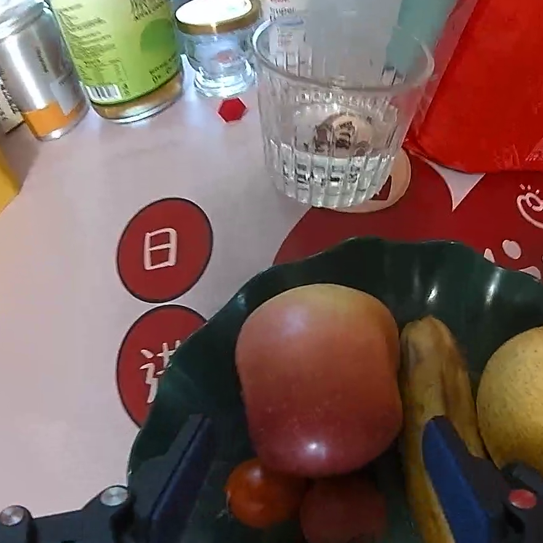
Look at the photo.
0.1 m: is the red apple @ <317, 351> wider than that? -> No.
